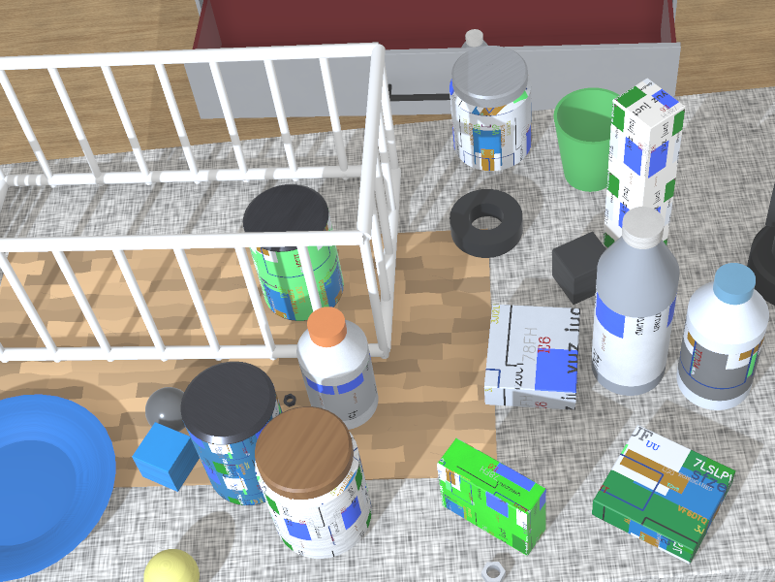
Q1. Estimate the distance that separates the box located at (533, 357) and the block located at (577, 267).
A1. 9.6cm

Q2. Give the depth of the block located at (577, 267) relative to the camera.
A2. 107.9cm

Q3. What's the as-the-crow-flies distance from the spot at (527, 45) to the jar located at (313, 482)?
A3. 151.9cm

